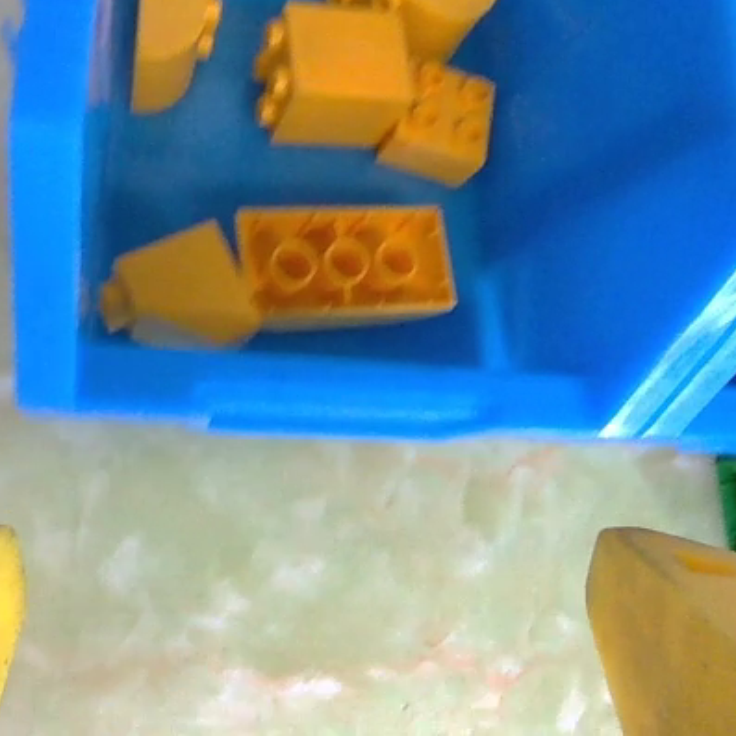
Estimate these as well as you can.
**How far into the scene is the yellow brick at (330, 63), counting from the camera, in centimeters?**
21.8cm

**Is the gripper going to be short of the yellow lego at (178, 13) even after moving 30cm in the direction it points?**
No

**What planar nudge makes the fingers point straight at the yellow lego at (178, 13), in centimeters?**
Left: 3.8cm; up: 4.0cm

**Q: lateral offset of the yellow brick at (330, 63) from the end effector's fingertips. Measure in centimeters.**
Right: 0.6cm

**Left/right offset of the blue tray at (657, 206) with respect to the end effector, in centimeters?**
Right: 7.9cm

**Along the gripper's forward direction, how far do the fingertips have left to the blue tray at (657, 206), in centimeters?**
8.7cm

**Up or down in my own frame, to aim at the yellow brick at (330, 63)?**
Up

